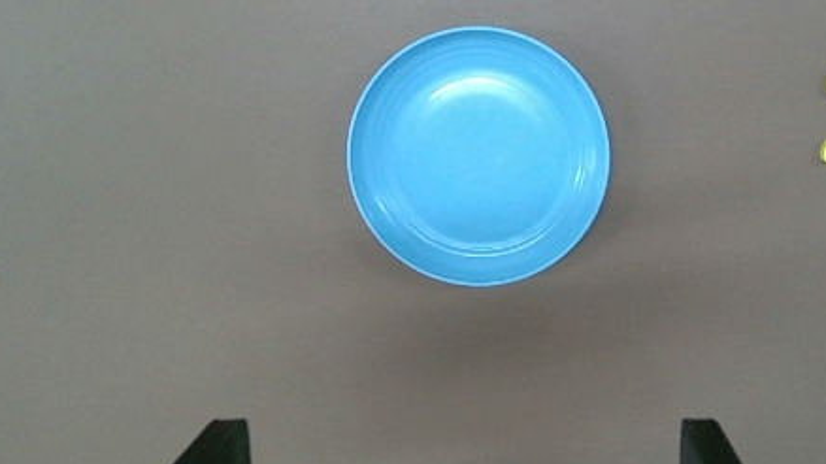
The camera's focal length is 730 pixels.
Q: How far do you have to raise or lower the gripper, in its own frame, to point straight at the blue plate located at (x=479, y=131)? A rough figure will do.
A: 5 centimeters up
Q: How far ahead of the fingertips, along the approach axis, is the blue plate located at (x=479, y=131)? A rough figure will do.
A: 41 centimeters
